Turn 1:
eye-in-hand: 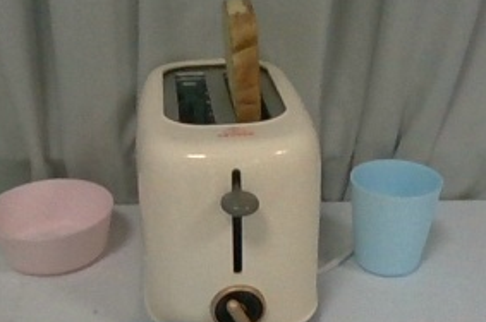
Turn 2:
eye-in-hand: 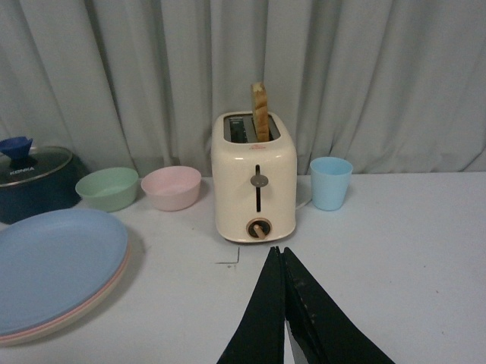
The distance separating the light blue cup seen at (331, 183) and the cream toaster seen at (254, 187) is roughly 0.18 metres.
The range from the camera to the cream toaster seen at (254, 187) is 0.43 metres.
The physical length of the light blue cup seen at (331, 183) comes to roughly 0.10 metres.
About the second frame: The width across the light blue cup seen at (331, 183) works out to 0.07 metres.
